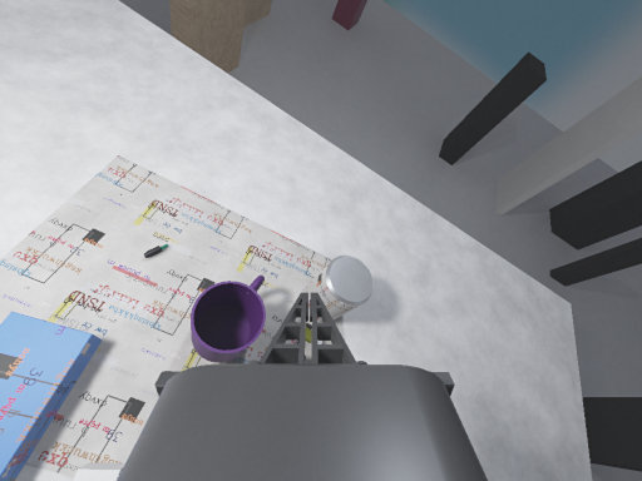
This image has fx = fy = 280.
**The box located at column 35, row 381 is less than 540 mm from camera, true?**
yes

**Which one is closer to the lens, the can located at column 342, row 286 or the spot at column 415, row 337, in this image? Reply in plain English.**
Of the can located at column 342, row 286 and the spot at column 415, row 337, the lower depth value goes to the can located at column 342, row 286.

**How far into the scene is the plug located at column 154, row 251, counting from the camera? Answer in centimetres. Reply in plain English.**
Along the camera's viewing axis, the plug located at column 154, row 251 is 40.9 cm out.

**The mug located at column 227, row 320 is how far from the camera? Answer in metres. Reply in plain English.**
The mug located at column 227, row 320 lies at roughly 0.409 m from the camera.

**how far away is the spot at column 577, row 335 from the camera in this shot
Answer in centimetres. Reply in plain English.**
Seen from the camera, the spot at column 577, row 335 lies at a depth of 200.0 cm.

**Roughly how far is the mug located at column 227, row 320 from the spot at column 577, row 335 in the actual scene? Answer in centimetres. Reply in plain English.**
The vector from the mug located at column 227, row 320 to the spot at column 577, row 335 has a length of 256.7 cm.

